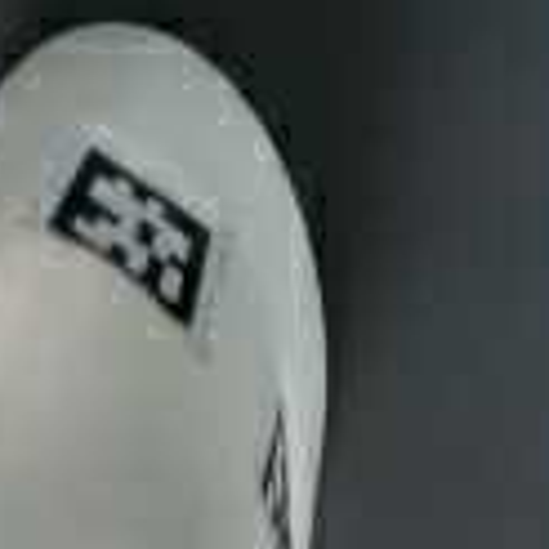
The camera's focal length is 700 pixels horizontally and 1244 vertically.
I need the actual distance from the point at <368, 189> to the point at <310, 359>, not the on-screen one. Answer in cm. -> 2.7 centimeters
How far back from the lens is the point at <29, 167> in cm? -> 9.2 centimeters
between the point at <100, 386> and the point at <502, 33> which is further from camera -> the point at <502, 33>
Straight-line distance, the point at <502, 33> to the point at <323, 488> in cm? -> 6.7 centimeters
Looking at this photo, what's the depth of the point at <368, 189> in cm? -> 15.1 centimeters
